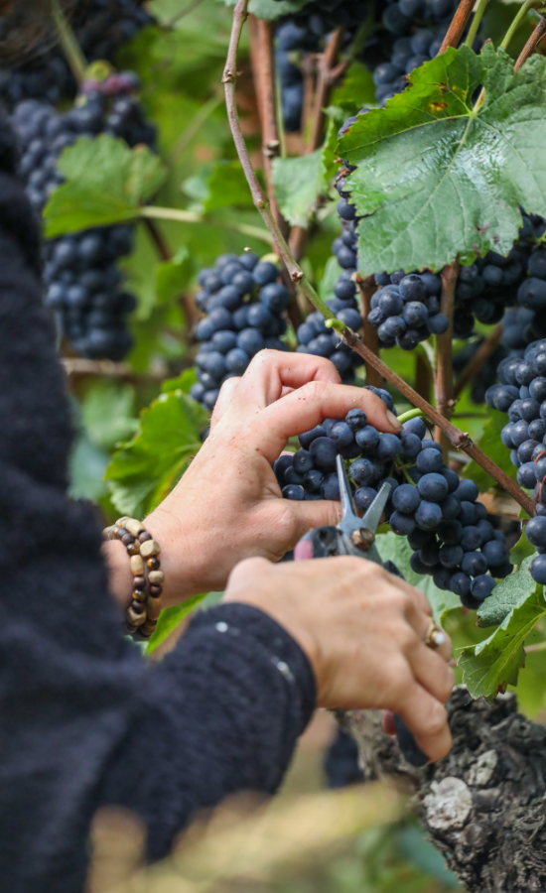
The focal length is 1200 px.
Q: Held next to each other, which is bigger, the beaded bracelet or the pruning shears?
A: the pruning shears
Q: Compute the norm of the vector from the beaded bracelet near x=141, y=575 to the pruning shears near x=359, y=548.
A: around 0.134 meters
Q: Do you know how wide the pruning shears is?
A: around 0.042 meters
